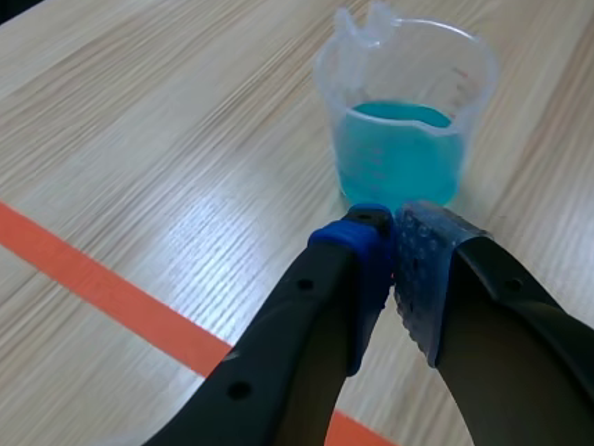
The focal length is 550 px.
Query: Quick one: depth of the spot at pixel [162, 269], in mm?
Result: 308 mm
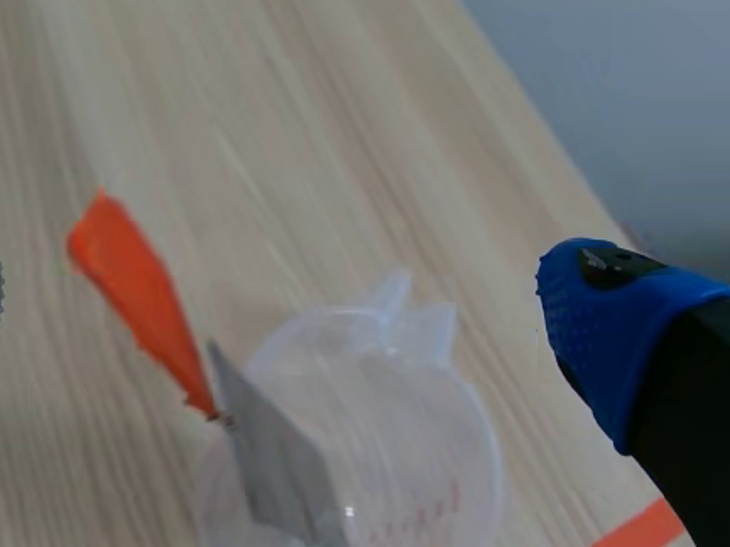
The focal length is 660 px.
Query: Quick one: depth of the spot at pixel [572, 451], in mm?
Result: 378 mm
